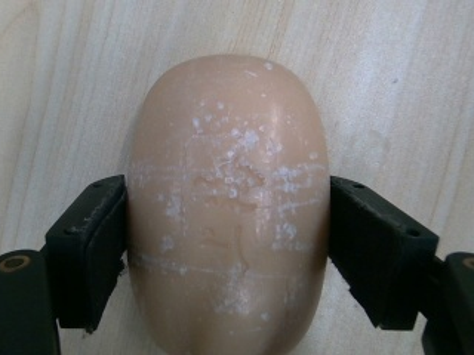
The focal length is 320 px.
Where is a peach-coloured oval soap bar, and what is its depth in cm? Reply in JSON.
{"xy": [228, 166], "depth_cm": 7.3}
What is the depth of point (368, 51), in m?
0.107
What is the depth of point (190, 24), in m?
0.110
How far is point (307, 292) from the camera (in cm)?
7.8
